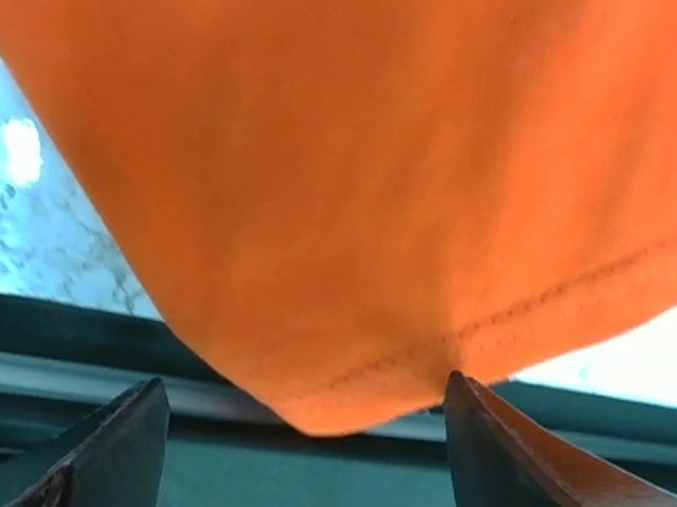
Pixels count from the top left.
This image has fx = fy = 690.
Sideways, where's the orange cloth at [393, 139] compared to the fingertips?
Right by 1.7 centimeters.
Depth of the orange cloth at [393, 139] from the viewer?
12.1 centimeters.
